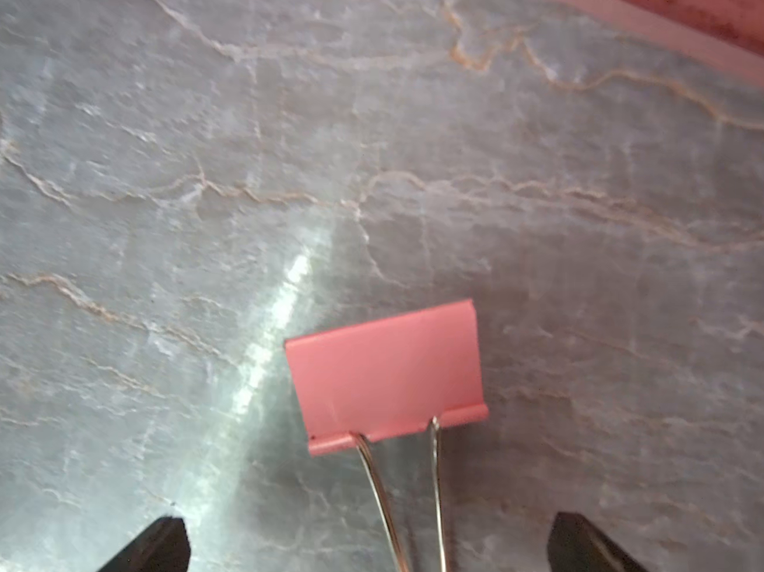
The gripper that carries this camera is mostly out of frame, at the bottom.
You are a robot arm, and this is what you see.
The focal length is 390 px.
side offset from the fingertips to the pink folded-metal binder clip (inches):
right: 0.2
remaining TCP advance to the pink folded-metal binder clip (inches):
1.0
